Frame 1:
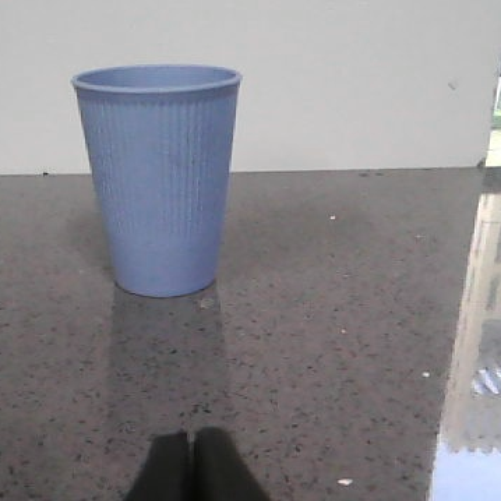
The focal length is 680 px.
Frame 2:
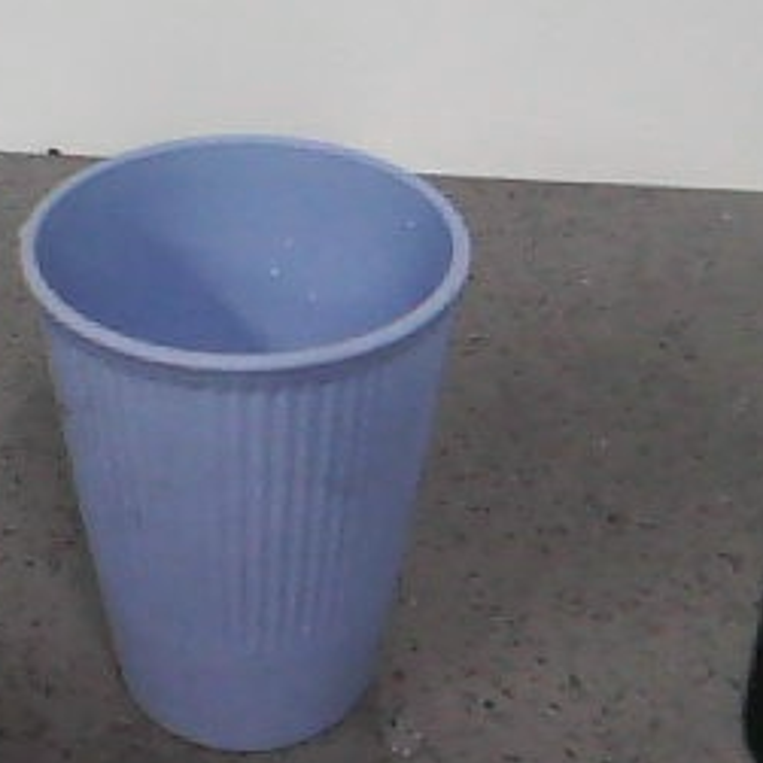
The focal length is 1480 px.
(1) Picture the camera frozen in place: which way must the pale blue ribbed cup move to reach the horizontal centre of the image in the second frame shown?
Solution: Right.
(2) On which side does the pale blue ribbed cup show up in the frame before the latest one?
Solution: Left.
